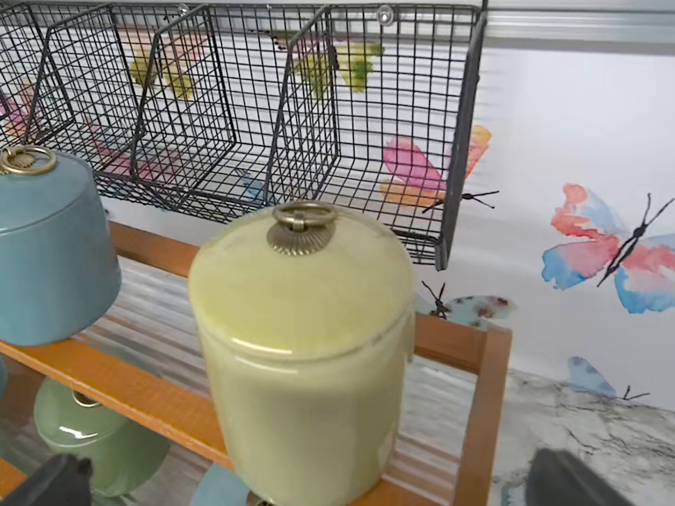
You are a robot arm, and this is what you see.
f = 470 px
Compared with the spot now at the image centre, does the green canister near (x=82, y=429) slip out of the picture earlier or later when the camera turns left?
Later
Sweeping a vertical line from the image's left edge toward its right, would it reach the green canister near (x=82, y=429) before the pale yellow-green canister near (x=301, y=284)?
Yes
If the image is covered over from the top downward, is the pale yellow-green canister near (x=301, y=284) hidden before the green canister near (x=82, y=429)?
Yes
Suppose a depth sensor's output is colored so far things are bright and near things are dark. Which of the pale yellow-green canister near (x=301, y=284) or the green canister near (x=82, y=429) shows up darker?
The pale yellow-green canister
